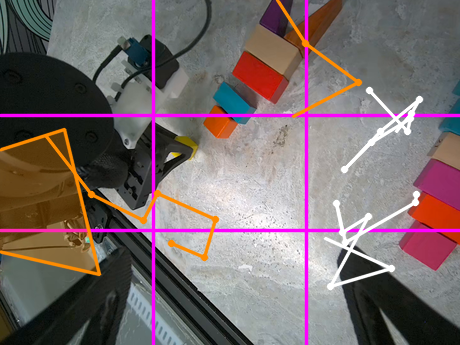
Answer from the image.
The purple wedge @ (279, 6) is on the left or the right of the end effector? Right
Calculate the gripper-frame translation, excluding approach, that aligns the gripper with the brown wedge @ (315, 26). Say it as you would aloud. Nine centimetres to the right, ten centimetres up
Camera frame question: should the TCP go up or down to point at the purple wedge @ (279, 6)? Up
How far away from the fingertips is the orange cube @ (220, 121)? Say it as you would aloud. Twenty centimetres
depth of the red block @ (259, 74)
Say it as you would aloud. Twenty-five centimetres
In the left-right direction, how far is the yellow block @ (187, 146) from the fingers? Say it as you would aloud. Six centimetres to the left
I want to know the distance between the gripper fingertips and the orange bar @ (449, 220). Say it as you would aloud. Twenty-two centimetres
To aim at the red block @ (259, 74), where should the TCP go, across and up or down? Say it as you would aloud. Three centimetres to the right, five centimetres up
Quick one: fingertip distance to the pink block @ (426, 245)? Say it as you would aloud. Twenty-one centimetres
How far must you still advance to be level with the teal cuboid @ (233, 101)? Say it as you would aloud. Twenty centimetres
